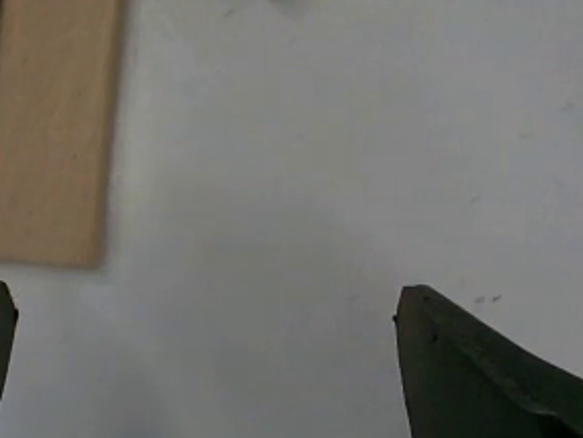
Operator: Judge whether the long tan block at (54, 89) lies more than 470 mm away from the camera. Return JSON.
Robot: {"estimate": false}
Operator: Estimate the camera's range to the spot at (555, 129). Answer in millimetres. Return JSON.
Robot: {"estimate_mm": 244}
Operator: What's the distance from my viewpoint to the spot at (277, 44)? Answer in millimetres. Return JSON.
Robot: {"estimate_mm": 228}
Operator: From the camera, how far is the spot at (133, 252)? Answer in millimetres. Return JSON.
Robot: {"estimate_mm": 220}
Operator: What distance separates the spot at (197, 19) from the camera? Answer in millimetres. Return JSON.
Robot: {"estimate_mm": 224}
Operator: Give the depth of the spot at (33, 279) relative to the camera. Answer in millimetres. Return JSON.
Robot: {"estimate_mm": 215}
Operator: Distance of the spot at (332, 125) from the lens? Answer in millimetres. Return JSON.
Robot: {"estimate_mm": 231}
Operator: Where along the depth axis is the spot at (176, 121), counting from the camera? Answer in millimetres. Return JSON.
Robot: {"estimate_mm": 222}
